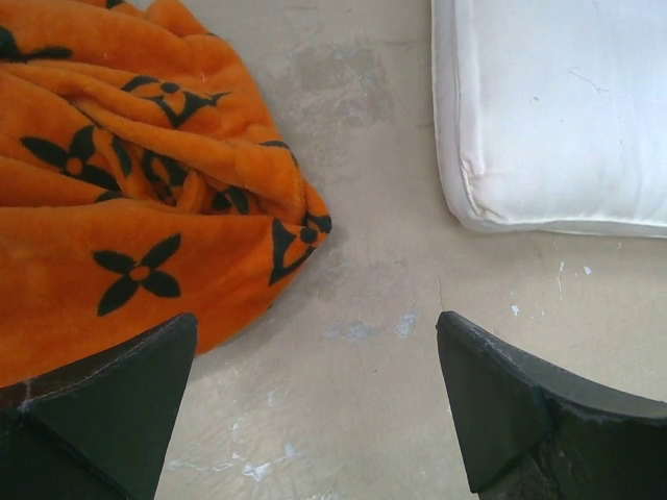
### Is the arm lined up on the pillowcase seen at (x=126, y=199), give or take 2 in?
no

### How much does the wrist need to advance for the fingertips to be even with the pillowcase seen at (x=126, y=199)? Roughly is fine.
Approximately 9 cm.

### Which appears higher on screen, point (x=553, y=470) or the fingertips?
In the picture, the fingertips appear higher than point (x=553, y=470).

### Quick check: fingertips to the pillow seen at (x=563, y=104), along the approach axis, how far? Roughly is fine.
About 15 cm, forward only.

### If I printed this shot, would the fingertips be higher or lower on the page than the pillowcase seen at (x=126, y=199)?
In the shot, the fingertips appear lower than the pillowcase seen at (x=126, y=199).

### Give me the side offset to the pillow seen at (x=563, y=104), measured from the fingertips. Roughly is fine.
15 cm right, roughly.

